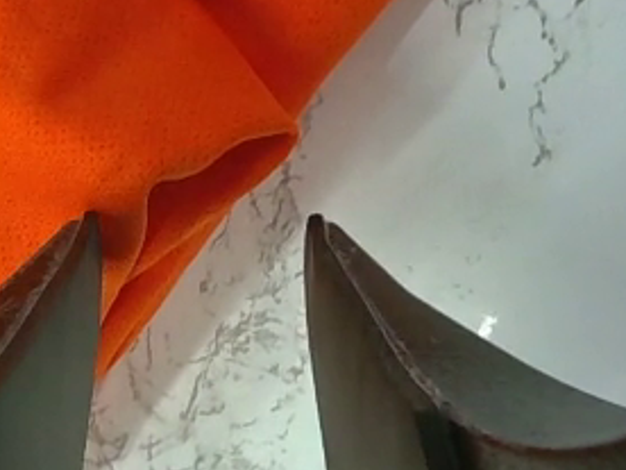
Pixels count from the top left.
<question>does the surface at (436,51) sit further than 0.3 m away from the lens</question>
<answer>nope</answer>
